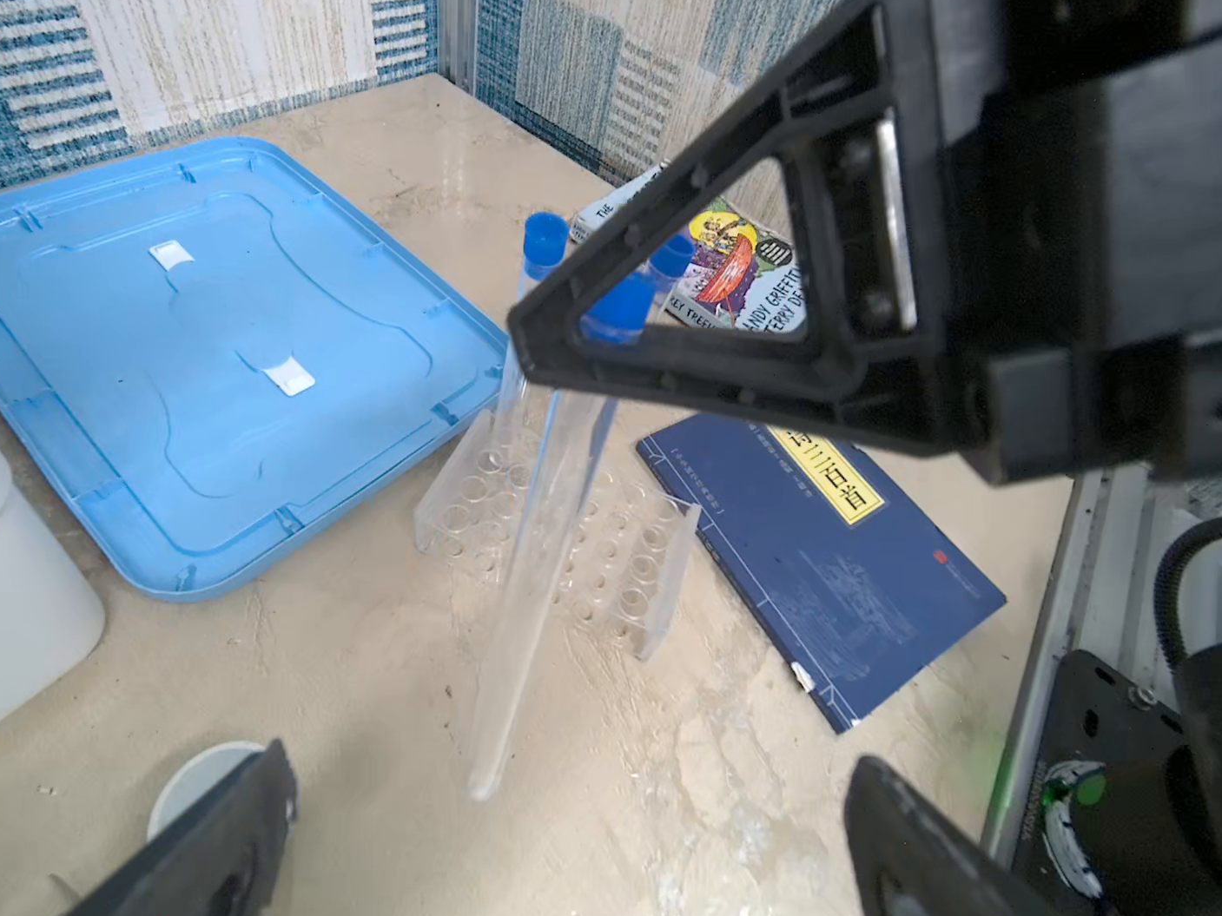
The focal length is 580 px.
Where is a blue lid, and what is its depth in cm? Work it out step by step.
Position in the image: (221, 356)
Opposite edges: (26, 444), (356, 211)
Size in the image = √((356 − 26)² + (444 − 211)²) = 404 px
Physical size ≈ 25.7 cm
Distance from the camera = focal length × physical size / size in the image = 580 × 25.7 / 404 = 36.9 cm
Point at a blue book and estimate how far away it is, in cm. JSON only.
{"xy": [863, 595], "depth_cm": 32.8}
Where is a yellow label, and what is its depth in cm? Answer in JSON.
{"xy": [846, 490], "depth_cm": 36.6}
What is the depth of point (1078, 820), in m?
0.260
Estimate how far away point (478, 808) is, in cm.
24.8
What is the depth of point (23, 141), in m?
0.449
